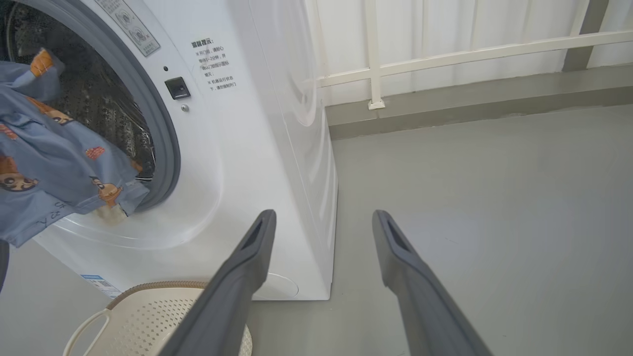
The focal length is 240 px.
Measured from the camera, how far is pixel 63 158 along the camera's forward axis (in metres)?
0.25

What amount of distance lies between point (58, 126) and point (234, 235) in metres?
0.25

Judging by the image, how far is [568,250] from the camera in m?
0.47

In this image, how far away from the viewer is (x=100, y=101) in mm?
548

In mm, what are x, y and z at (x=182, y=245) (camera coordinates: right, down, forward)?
(-227, 118, 417)

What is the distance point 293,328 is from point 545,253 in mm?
520

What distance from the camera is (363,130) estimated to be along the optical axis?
101.8 cm

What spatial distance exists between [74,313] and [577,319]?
1099 mm

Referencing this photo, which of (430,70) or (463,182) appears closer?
(463,182)

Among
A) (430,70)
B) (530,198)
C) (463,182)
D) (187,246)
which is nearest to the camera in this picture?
(187,246)

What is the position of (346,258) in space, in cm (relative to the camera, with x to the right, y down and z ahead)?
(7.1, 18.9, 57.2)

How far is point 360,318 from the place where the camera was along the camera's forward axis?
1.504 feet

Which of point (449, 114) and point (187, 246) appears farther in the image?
point (449, 114)

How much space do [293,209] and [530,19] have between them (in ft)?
3.60

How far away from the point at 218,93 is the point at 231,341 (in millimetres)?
238

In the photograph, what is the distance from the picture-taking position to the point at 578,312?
0.38m

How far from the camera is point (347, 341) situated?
0.43m

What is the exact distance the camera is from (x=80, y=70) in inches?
20.14

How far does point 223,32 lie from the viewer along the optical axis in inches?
8.33

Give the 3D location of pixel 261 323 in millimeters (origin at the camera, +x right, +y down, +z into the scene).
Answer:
(-108, 295, 490)

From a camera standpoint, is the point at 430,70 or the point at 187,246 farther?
the point at 430,70

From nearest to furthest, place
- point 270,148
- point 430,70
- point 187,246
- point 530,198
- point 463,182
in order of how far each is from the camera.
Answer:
1. point 270,148
2. point 187,246
3. point 530,198
4. point 463,182
5. point 430,70

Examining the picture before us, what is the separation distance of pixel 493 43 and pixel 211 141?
43.56 inches
